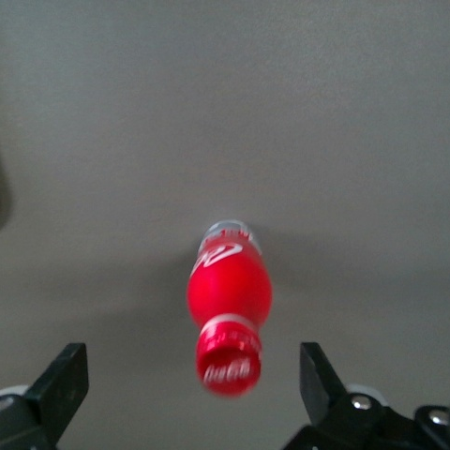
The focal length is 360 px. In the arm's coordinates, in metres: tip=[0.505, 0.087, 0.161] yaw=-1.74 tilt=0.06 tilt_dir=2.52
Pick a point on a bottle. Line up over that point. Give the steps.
Bottle: pixel (229, 295)
Going straight down, the gripper lands at: (189, 349)
Offset right in the picture ≈ 0.018 m
Offset up in the picture ≈ 0.014 m
Picture right, in the arm's axes = (cos(yaw), sin(yaw)) = (cos(-1.74), sin(-1.74)) = (-0.168, -0.986)
Picture up, in the arm's axes = (-sin(yaw), cos(yaw)) = (0.986, -0.168)
Move = offset right · picture right + offset up · picture up = 0.018 · (-0.168, -0.986) + 0.014 · (0.986, -0.168) = (0.011, -0.020) m
New position = tip + move = (0.505, 0.087) + (0.011, -0.020) = (0.516, 0.067) m
Distance to move = √(0.011² + (-0.020)²) = 0.023 m
Already lined up (within 0.02 m)? 0.023 ≥ 0.02, so no
